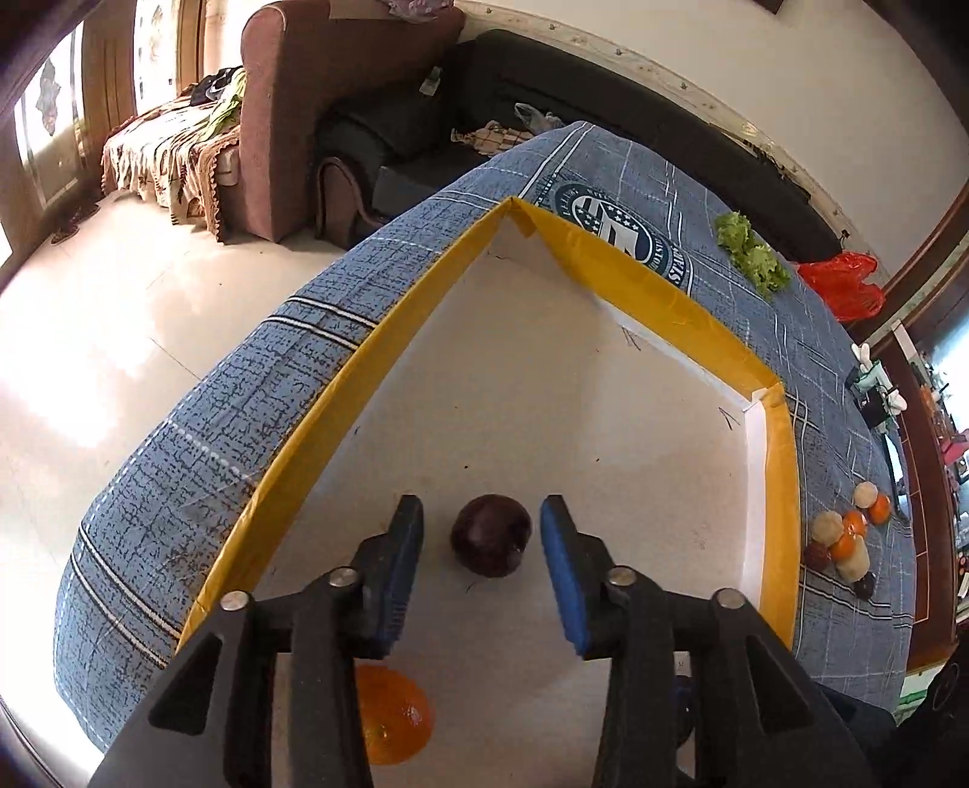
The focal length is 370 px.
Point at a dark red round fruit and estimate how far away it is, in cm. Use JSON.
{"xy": [492, 535], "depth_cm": 12.1}
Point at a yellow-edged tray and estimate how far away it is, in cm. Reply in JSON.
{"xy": [642, 291], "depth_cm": 21.1}
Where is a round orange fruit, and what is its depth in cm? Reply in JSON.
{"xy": [392, 716], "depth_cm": 7.7}
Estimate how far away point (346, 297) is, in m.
0.170
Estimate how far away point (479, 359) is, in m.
0.176
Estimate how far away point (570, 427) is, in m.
0.177
